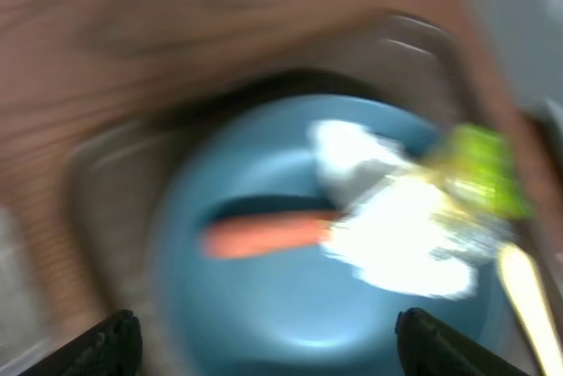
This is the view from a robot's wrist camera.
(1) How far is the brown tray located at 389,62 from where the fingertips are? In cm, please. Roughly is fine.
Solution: About 23 cm straight-line.
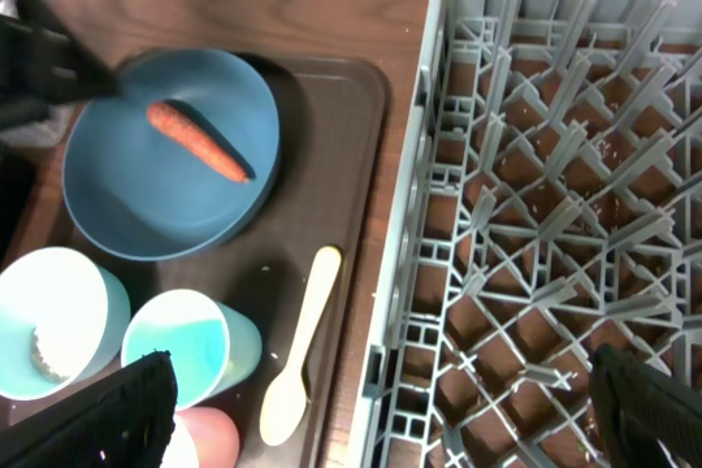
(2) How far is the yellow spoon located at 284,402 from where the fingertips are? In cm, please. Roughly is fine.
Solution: About 27 cm straight-line.
